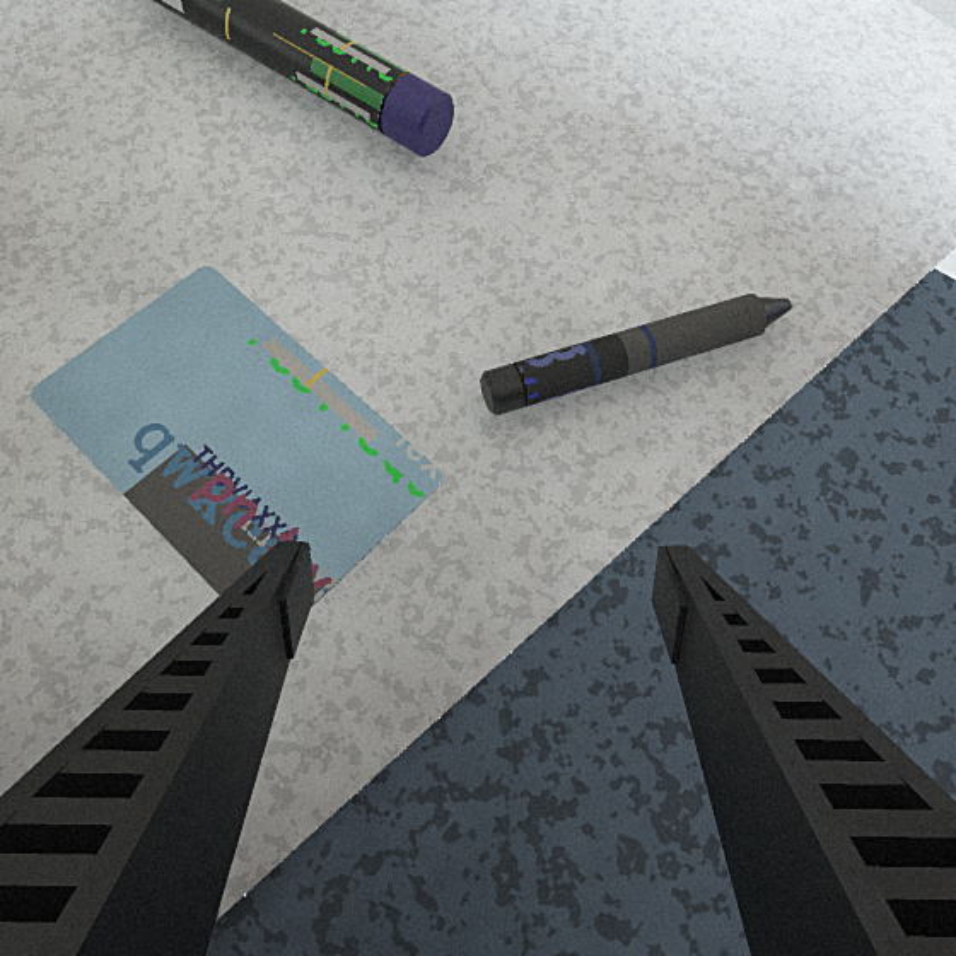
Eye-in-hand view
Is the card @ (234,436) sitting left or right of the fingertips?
left
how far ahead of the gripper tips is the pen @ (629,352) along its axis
0.06 m
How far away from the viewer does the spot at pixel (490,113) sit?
0.23 m
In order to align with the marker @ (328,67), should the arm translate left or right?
left
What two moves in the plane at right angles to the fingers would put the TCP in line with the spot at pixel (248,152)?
left: 0.07 m, up: 0.06 m
